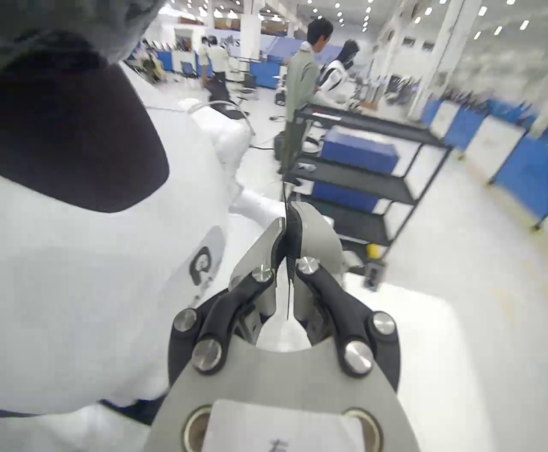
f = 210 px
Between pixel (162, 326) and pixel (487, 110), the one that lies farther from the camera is pixel (487, 110).
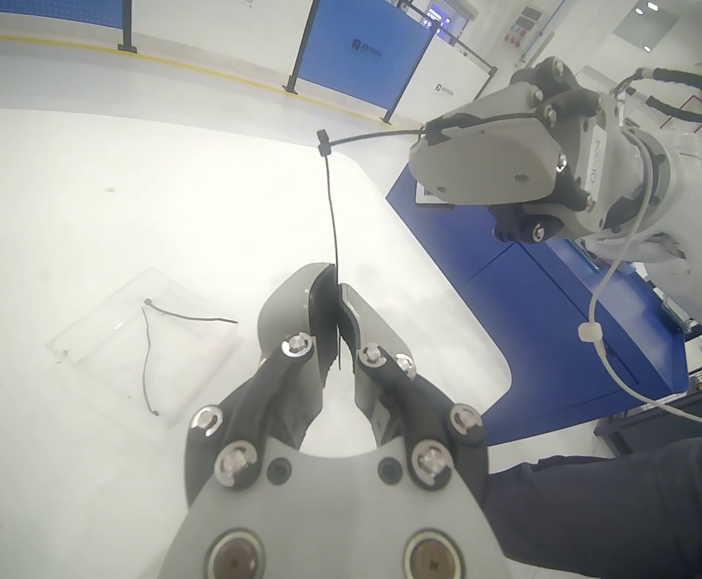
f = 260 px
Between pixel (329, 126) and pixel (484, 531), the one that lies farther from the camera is pixel (329, 126).
